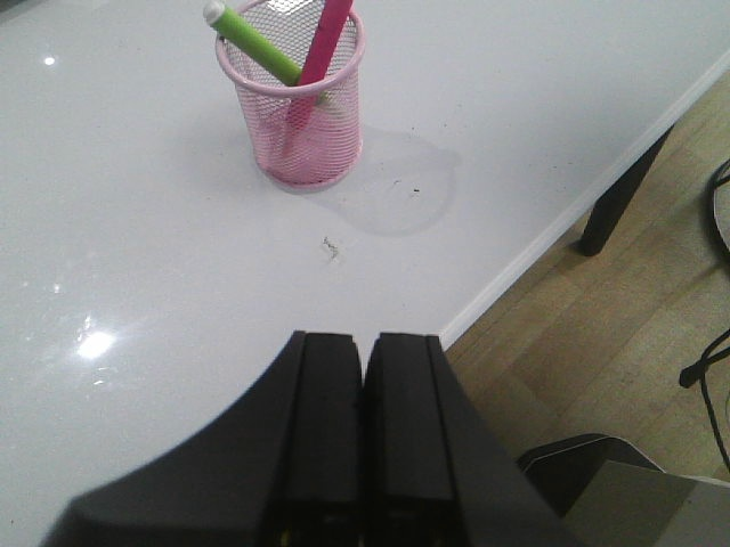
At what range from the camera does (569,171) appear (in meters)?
0.404

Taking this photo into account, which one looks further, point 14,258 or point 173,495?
point 14,258

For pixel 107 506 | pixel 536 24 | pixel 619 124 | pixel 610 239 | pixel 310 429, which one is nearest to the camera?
pixel 107 506

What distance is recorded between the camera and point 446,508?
7.0cm

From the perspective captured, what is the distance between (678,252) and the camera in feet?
4.258

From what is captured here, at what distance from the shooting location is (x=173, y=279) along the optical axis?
368mm

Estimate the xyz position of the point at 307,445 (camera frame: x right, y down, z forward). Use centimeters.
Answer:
(-0.8, 2.8, 8.1)

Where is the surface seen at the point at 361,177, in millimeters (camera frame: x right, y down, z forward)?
(-4, -51, 404)

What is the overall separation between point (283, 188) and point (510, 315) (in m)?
0.924

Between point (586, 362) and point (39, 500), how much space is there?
107.9 cm

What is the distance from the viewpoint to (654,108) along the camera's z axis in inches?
16.92

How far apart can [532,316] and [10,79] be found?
41.07 inches

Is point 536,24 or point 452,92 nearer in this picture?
point 452,92

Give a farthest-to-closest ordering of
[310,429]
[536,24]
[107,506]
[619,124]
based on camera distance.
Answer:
[536,24] > [619,124] > [310,429] > [107,506]

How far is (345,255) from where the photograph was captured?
1.227ft

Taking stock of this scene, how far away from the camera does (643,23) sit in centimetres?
47.5

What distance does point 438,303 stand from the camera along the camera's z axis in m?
0.356

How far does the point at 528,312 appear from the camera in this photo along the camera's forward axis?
1226 mm

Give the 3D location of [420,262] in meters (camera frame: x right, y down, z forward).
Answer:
(0.036, 0.010, 0.370)

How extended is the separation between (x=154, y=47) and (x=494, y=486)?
0.488 m

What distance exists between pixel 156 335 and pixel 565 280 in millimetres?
1080

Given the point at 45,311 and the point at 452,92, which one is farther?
the point at 452,92

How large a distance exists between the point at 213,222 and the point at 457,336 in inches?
7.19
